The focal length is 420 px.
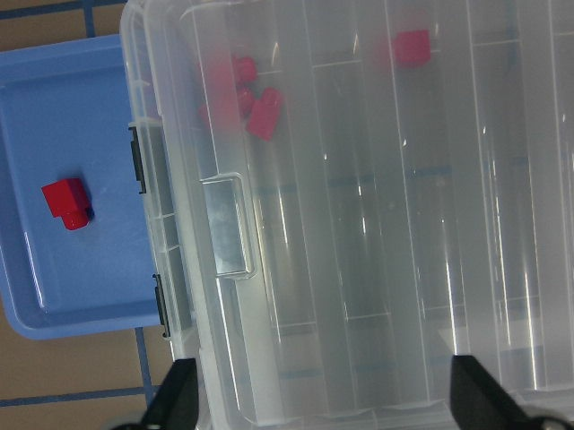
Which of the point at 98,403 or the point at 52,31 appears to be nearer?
the point at 52,31

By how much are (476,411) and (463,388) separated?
10 mm

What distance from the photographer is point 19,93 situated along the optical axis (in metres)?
0.485

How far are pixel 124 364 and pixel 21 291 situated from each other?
0.495ft

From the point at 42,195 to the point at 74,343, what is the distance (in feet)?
0.617

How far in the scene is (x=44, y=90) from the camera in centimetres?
48.4

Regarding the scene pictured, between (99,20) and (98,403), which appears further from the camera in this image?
(98,403)

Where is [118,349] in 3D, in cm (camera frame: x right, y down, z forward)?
(-21.4, 16.7, 52.1)

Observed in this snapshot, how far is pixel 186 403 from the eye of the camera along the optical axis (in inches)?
5.16

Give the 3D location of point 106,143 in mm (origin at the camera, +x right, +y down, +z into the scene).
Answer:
(-216, -86, 492)

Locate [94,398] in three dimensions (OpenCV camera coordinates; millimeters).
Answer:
(-249, 232, 531)

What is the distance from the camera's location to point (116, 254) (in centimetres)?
50.7

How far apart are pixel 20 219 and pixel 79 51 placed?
21.3 cm

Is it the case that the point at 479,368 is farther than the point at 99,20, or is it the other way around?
the point at 99,20

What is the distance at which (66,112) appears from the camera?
48.7 cm

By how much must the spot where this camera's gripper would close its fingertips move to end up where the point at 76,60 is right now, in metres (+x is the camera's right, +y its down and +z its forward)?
(-0.250, -0.232, 0.303)

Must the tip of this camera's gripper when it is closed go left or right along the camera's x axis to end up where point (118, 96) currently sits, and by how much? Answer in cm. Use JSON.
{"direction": "left", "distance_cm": 21.1}

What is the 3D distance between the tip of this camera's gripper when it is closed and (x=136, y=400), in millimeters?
460

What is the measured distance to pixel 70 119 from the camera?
48.8 cm

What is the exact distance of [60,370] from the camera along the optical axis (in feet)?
1.727

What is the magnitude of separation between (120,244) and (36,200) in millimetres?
113

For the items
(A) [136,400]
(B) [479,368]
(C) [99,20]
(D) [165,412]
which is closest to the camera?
(D) [165,412]

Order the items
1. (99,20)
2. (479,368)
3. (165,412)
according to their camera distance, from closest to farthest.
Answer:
(165,412), (479,368), (99,20)

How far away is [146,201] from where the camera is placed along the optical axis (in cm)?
32.1

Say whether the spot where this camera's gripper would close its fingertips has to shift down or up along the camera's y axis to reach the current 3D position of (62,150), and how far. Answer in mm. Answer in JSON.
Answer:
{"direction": "up", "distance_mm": 136}

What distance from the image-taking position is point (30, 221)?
50.4 cm

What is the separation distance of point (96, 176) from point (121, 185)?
32mm
